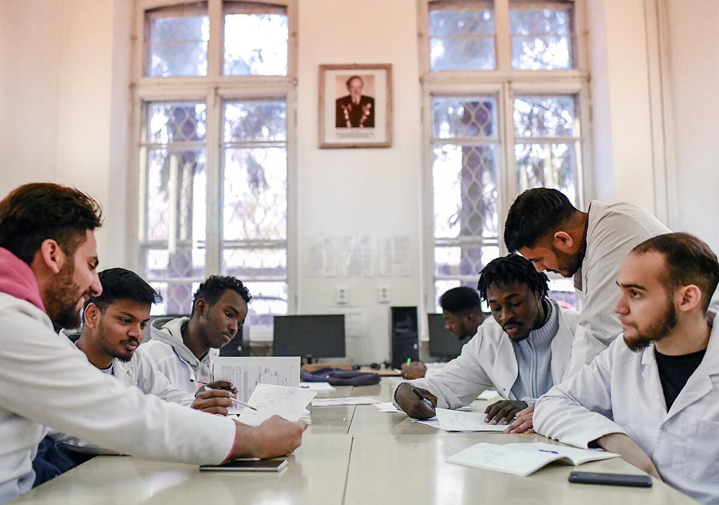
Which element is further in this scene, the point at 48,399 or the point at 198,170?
the point at 198,170

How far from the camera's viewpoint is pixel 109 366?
1.98 metres

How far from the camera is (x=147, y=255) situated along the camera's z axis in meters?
4.90

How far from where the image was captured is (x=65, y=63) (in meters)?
4.62

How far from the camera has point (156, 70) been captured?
16.5 ft

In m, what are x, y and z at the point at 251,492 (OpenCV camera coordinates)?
(-0.19, 0.44, 1.10)

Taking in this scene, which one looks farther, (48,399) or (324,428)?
(324,428)

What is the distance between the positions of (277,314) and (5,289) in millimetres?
3511

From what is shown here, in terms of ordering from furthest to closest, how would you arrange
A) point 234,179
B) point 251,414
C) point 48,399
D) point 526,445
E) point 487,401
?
point 234,179 > point 487,401 > point 251,414 > point 526,445 > point 48,399

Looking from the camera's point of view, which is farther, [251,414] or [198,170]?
[198,170]

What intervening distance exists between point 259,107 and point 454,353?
2520 millimetres

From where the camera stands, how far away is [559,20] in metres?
5.02

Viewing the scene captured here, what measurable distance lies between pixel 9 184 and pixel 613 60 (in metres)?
4.33

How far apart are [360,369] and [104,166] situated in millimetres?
2429

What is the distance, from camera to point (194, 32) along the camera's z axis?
16.6 ft

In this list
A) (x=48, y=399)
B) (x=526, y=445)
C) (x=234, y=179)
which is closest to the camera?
(x=48, y=399)

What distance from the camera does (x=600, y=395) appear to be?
165cm

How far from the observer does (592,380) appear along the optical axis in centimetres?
167

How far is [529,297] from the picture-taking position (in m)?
2.34

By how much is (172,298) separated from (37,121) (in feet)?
5.27

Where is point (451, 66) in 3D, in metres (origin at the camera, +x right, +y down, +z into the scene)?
(0.75, -1.51, 4.97)

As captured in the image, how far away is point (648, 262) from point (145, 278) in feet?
13.7

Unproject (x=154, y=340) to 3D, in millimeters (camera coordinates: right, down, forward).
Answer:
(-865, 373, 2580)
